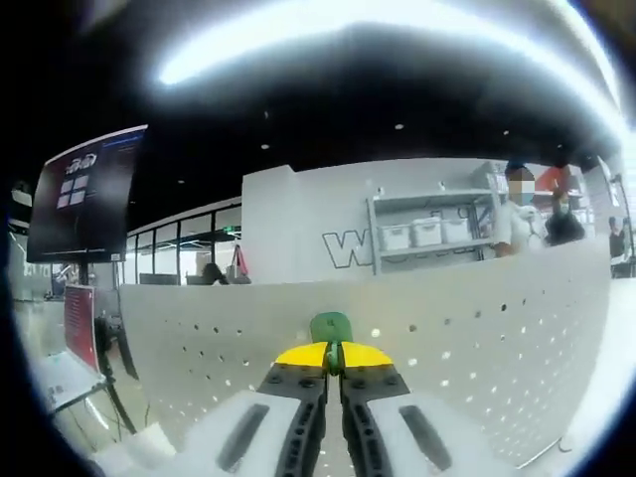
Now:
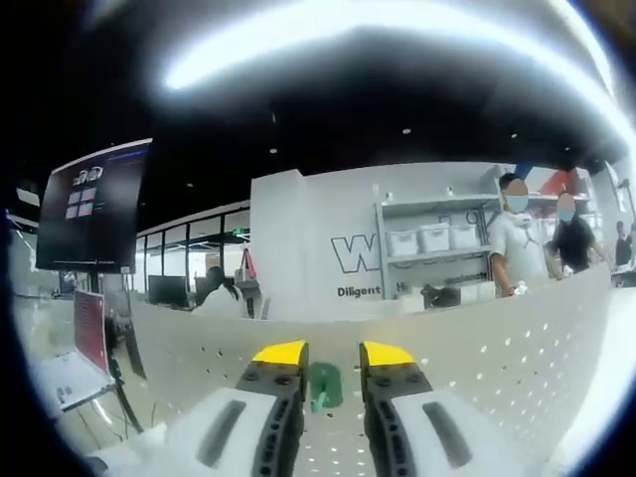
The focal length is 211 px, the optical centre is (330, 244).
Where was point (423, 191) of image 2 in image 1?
[415, 186]
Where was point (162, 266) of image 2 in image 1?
[153, 265]
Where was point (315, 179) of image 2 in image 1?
[307, 175]
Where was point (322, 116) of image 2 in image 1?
[315, 112]
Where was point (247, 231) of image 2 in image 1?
[239, 228]
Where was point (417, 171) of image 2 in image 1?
[409, 167]
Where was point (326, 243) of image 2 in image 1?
[317, 239]
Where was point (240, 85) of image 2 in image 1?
[234, 80]
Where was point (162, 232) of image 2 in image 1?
[153, 230]
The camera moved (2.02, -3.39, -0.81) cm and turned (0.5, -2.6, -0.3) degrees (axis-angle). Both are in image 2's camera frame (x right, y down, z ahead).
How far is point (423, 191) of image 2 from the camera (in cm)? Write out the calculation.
Match in image 1: (415, 186)
Lens distortion: too large to triangulate
Estimated depth ~ 257.0 cm
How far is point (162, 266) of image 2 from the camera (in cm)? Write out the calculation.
Match in image 1: (153, 265)
Lens distortion: too large to triangulate
Estimated depth ~ 402.4 cm
